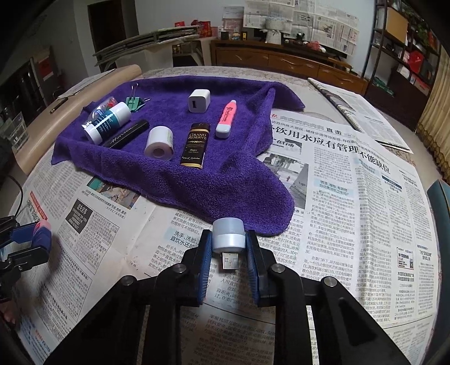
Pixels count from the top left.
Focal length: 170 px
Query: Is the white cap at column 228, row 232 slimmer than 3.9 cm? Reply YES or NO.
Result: YES.
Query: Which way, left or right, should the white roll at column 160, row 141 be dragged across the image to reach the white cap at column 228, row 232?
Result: Right.
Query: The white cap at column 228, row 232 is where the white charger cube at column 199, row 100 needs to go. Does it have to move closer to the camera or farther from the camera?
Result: Closer.
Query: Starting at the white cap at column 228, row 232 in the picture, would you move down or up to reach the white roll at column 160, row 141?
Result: Up.
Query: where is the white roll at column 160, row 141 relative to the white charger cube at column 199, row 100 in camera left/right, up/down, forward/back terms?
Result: Left by 2.4 cm / down by 7.7 cm / back by 6.3 cm.
